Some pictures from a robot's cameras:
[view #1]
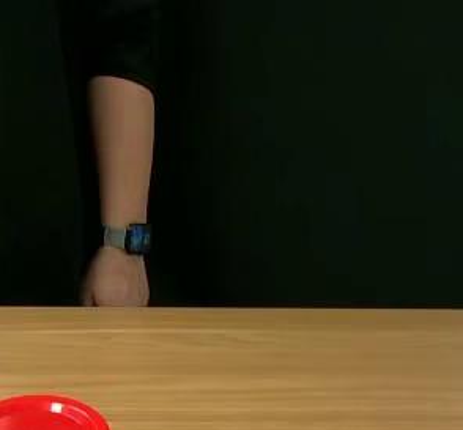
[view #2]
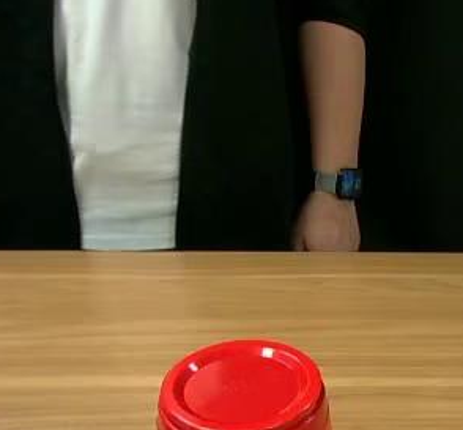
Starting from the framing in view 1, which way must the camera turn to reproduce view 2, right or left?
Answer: left
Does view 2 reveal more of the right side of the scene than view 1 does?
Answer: no
